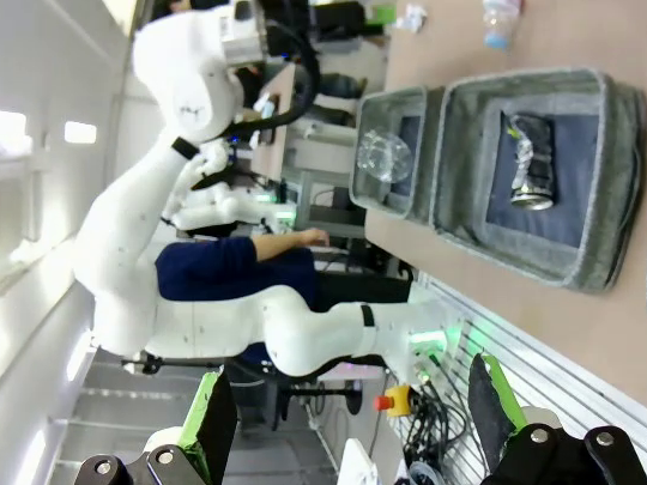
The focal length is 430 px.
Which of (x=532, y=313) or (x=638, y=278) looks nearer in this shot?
(x=638, y=278)

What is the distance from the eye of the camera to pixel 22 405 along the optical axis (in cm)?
250.4

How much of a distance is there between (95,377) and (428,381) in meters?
3.765

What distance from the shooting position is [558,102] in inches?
18.32

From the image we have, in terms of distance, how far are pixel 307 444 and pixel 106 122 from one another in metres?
4.262

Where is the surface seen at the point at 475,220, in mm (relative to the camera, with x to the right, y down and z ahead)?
(221, -33, 617)

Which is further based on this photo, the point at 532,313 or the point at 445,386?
the point at 445,386

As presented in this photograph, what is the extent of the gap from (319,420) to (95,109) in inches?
162.31

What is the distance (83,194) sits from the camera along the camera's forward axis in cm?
407.6

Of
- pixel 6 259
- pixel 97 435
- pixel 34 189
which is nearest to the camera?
pixel 6 259

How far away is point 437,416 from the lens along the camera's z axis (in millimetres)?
904

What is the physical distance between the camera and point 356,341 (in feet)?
2.857

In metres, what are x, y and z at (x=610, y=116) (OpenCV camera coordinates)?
(0.263, -0.119, 0.333)

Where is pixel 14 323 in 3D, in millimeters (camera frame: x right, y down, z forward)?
(-2084, 523, 2412)

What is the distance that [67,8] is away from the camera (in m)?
2.965

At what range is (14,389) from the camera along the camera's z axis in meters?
2.419

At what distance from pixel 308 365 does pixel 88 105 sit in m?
4.346

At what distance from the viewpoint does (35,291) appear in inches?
110.84

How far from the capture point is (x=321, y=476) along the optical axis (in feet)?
12.032

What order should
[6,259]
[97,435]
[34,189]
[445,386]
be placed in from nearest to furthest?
[445,386], [6,259], [34,189], [97,435]

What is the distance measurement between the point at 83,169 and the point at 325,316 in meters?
4.084

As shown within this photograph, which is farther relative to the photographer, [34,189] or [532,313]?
[34,189]

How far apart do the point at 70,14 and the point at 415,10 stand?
364.6cm
